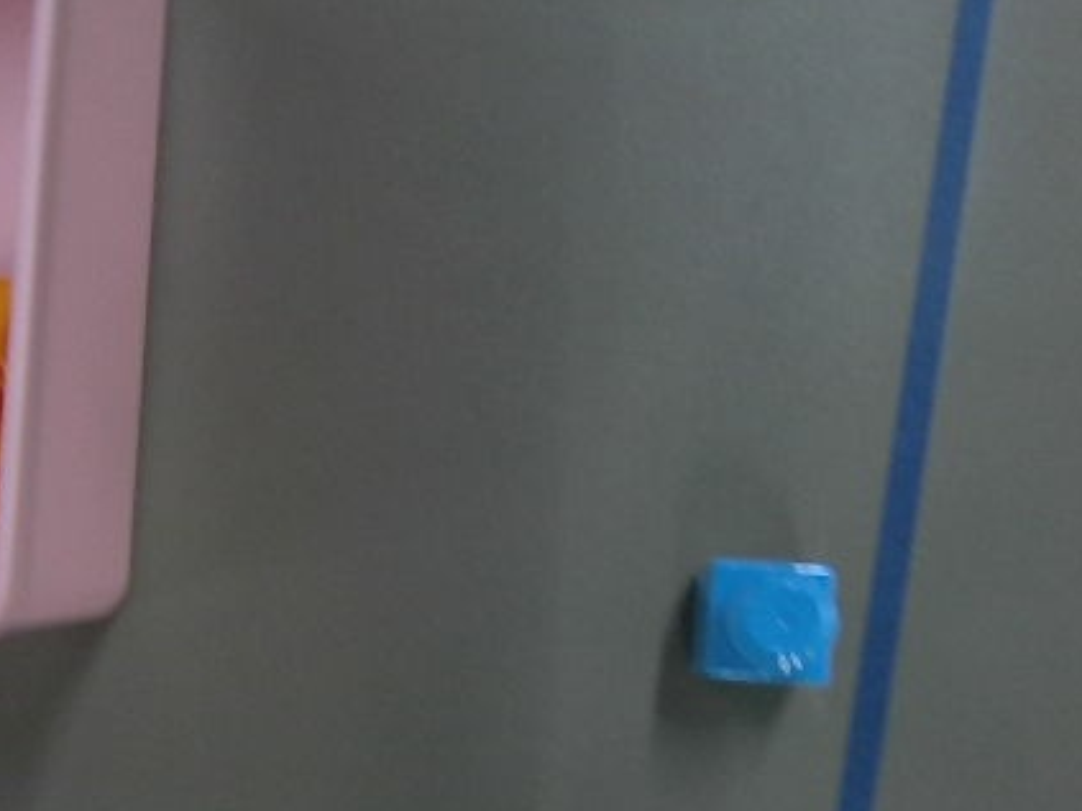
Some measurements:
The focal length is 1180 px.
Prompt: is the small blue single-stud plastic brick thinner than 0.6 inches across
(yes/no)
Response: No.

